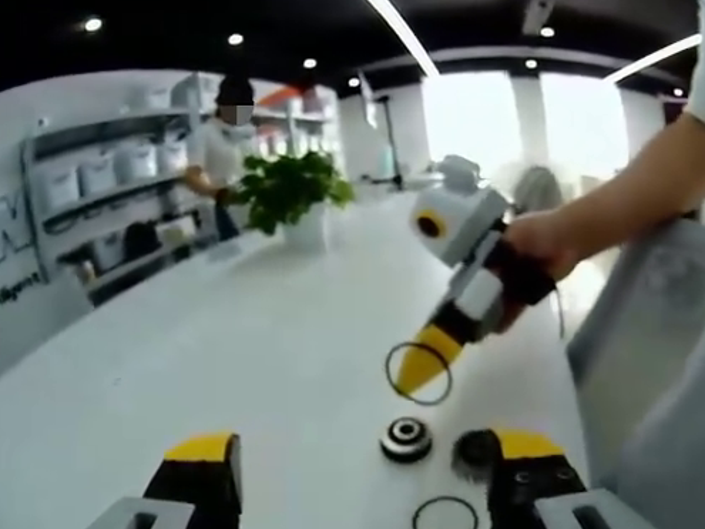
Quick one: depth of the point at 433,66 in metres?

About 3.973 m

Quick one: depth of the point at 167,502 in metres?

About 0.050 m

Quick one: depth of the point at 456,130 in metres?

About 4.504 m

